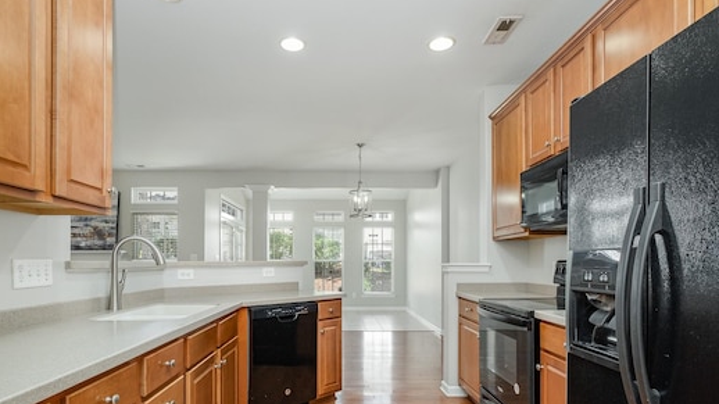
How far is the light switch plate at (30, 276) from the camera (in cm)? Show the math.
Edge pixels: (12, 274), (53, 274)
True size ≈ 16.7 cm
Apparent size = 53 - 12 = 41 px
Focal length ≈ 420 px
Depth = focal length * true size / apparent size = 420 * 16.7 / 41 = 171.1 cm
